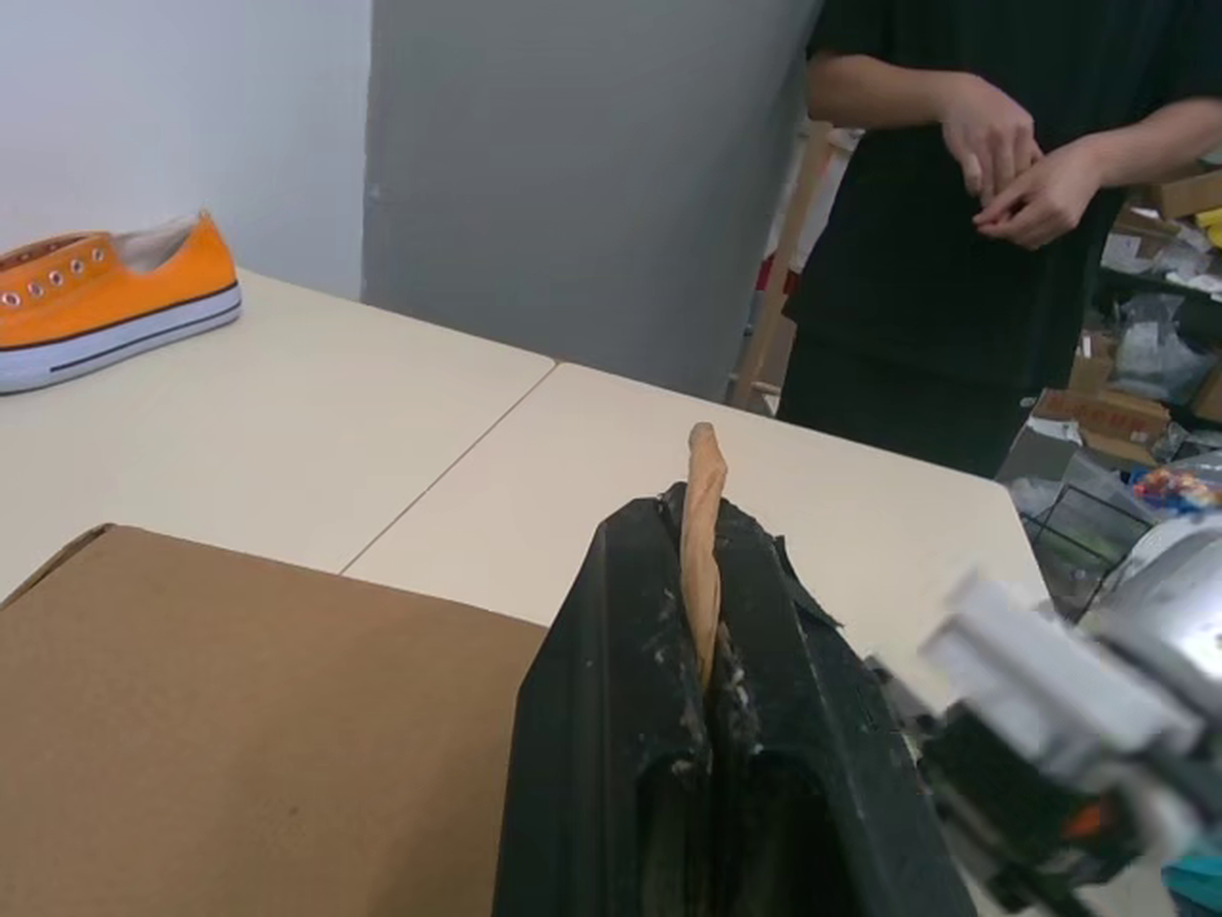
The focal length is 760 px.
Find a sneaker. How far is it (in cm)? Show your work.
Location: (90, 300)
Endpoints: (93, 234), (124, 359)
Span in the image = √((124 − 93)² + (359 − 234)²) = 129 px
Real span ≈ 8.6 cm
Depth = focal length × real span / span in the image = 760 × 8.6 / 129 = 50.7 cm
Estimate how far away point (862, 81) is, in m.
0.803
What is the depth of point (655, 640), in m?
0.063
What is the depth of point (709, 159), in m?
0.897
